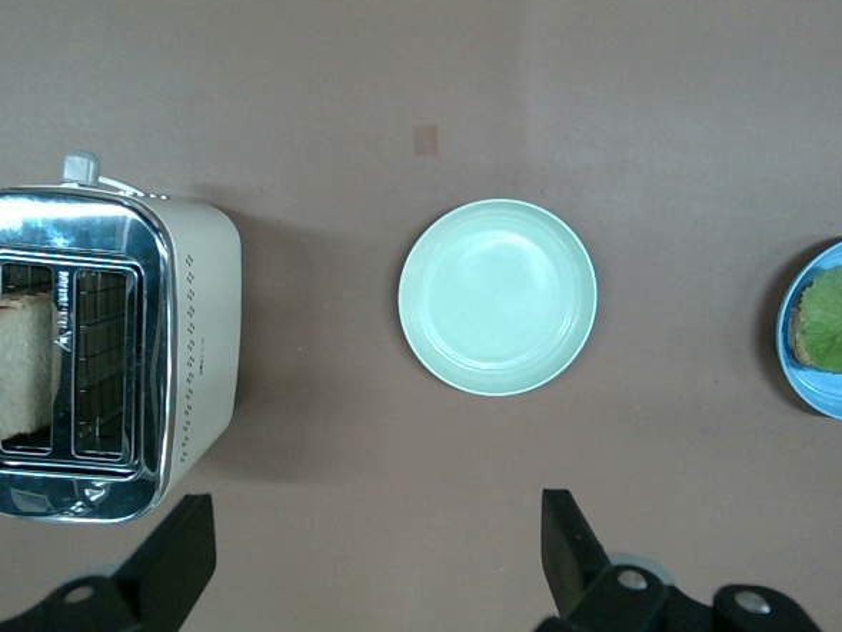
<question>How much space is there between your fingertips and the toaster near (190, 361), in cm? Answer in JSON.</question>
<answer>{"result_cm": 31.6}</answer>
